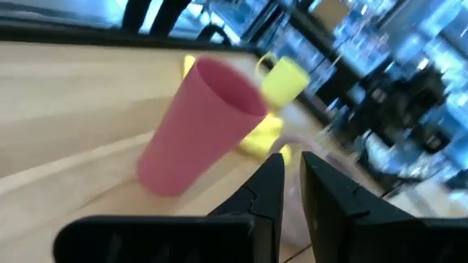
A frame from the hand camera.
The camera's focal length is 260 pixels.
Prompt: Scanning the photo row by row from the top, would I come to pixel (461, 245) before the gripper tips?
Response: no

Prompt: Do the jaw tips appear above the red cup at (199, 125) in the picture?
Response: no

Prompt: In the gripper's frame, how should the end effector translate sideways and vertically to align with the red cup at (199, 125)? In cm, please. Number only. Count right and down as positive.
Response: (-6.0, 2.1)

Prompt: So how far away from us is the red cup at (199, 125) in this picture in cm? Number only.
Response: 21.1

